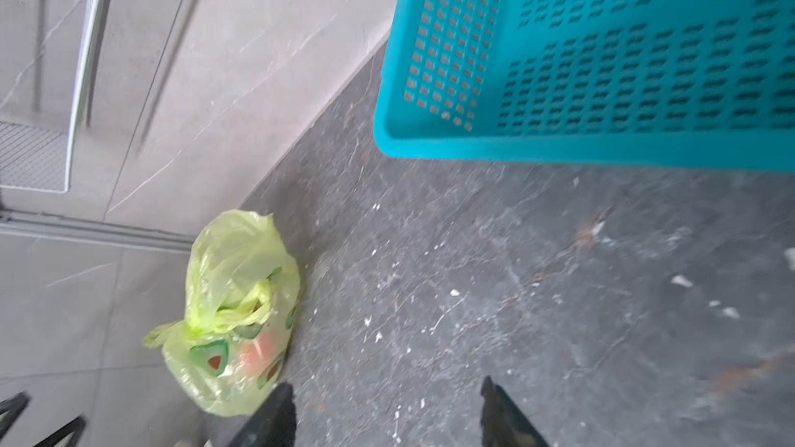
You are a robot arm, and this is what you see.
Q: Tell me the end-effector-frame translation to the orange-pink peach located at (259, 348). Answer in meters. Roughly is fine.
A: left: 0.18 m / down: 0.26 m / forward: 0.25 m
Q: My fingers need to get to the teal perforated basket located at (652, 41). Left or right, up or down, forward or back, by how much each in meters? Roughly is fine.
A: right: 0.18 m / up: 0.08 m / forward: 0.19 m
